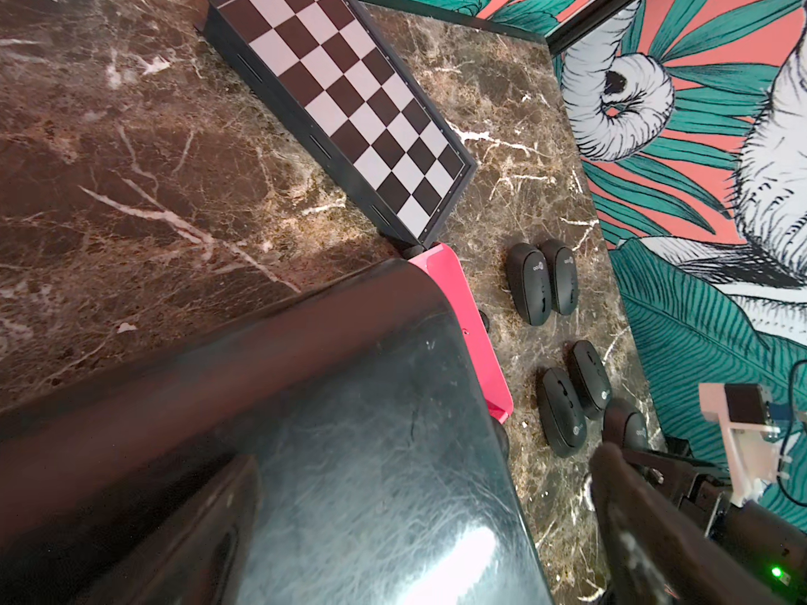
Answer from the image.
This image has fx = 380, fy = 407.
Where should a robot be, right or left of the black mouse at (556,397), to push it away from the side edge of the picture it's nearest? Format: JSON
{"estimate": "right"}
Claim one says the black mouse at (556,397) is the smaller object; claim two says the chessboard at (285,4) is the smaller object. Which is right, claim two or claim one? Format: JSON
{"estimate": "claim one"}
